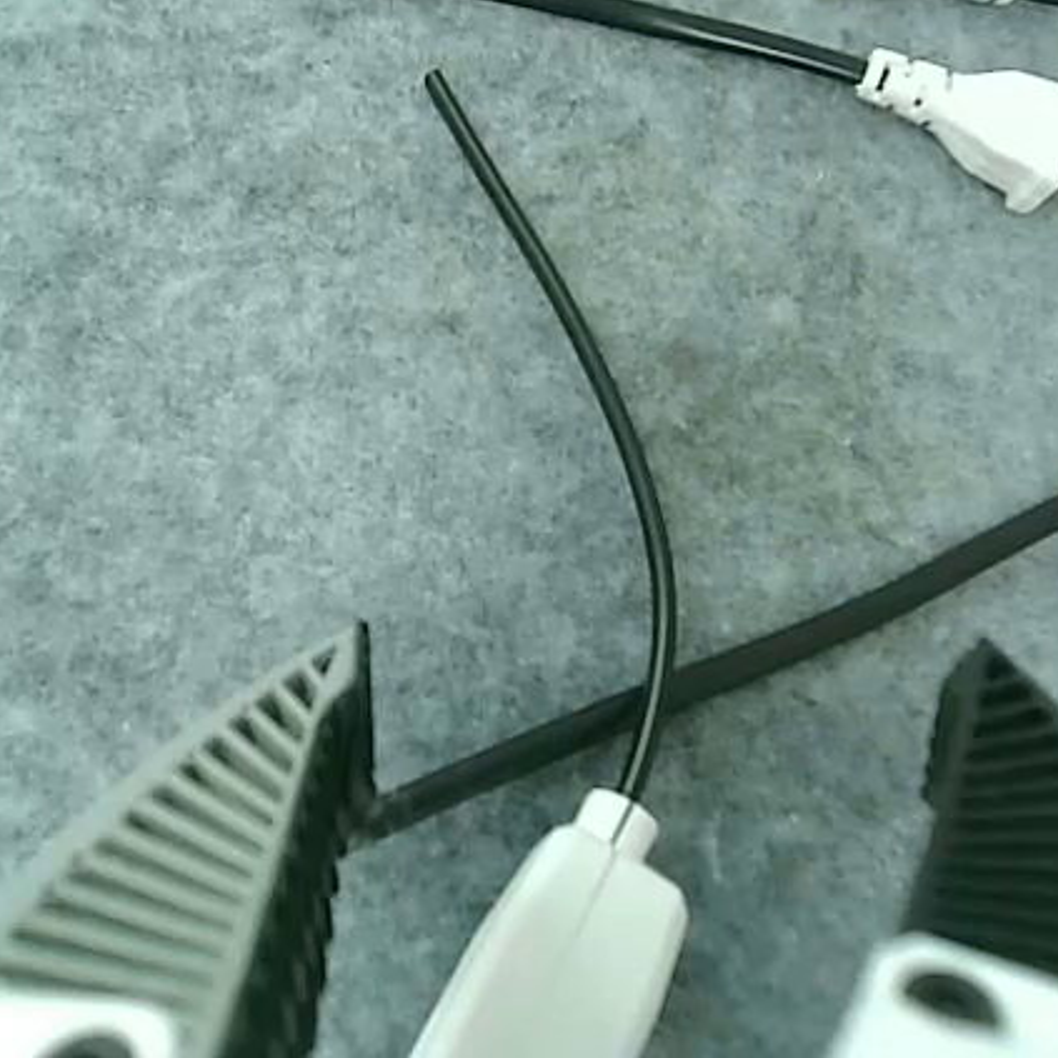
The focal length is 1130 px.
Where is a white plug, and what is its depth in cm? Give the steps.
Location: (561, 976)
Edges: (492, 912), (662, 1002)
Size in pixels = √((662 − 492)² + (1002 − 912)²) = 192 px
True size ≈ 2.2 cm
Distance from the camera = focal length × true size / size in pixels = 1130 × 2.2 / 192 = 12.9 cm
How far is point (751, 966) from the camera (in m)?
0.16
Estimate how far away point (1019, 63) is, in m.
0.22
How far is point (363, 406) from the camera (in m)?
0.18
